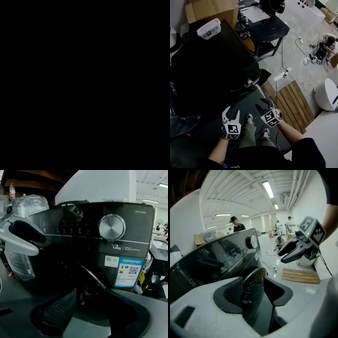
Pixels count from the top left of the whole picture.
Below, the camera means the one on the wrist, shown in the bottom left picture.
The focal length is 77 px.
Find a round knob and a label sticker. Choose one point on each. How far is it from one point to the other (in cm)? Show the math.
Round knob: at (111, 227), depth ≈ 17.2 cm
Label sticker: at (128, 268), depth ≈ 20.8 cm
Offset in the image plane ≈ 12.2 cm
Depth offset = 20.8 - 17.2 = 3.6 cm
Distance = sqrt(offset in the image plane^2 + depth offset^2) = sqrt(12.2^2 + 3.6^2) = 12.7 cm
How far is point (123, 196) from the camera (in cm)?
119.4
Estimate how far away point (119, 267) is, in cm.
21.6
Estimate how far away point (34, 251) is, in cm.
15.0
